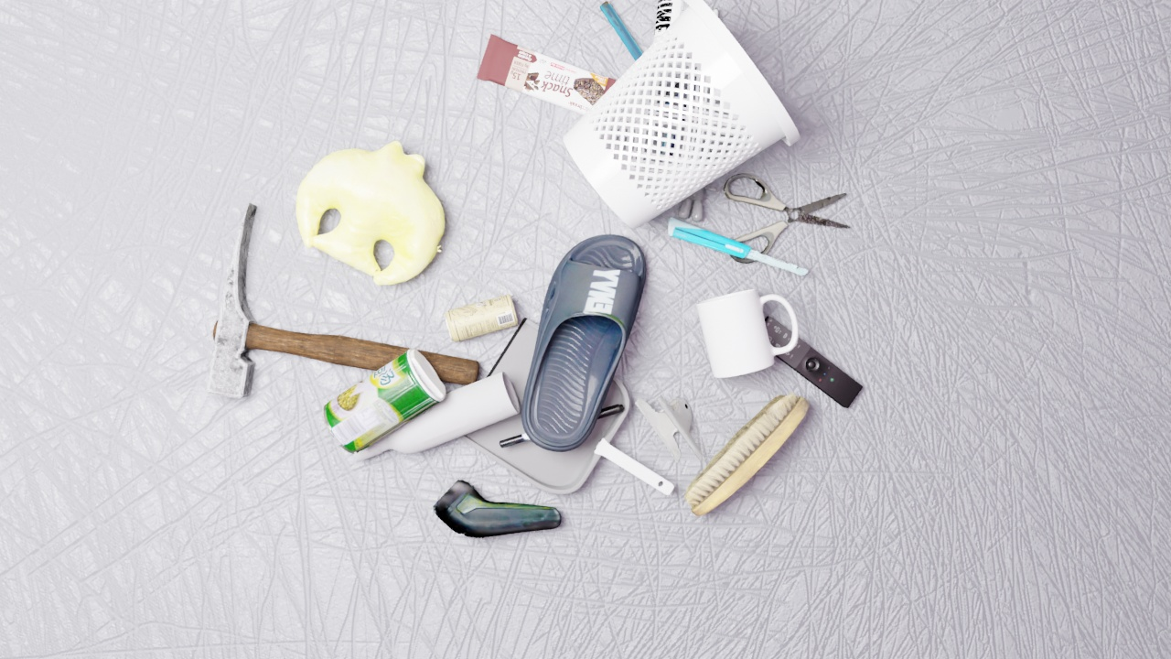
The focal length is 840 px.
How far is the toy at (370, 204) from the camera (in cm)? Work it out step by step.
Edge pixels: (295, 211), (445, 212)
Physical size across the view ≈ 17.0 cm
Apparent size = sqrt((445 - 295)^2 + (212 - 211)^2) = 150 px
Depth = focal length * physical size / apparent size = 840 * 17.0 / 150 = 95.2 cm
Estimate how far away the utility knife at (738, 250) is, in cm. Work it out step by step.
Edge pixels: (667, 225), (808, 272)
Physical size across the view ≈ 17.9 cm
Apparent size = sqrt((808 - 667)^2 + (272 - 225)^2) = 149 px
Depth = focal length * physical size / apparent size = 840 * 17.9 / 149 = 100.9 cm
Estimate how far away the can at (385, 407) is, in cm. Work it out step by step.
Edge pixels: (332, 434), (434, 369)
Physical size across the view ≈ 13.3 cm
Apparent size = sqrt((434 - 332)^2 + (434 - 369)^2) = 121 px
Depth = focal length * physical size / apparent size = 840 * 13.3 / 121 = 92.3 cm
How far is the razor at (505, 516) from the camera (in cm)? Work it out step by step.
Edge pixels: (444, 493), (558, 527)
Physical size across the view ≈ 14.0 cm
Apparent size = sqrt((558 - 444)^2 + (527 - 493)^2) = 119 px
Depth = focal length * physical size / apparent size = 840 * 14.0 / 119 = 98.8 cm
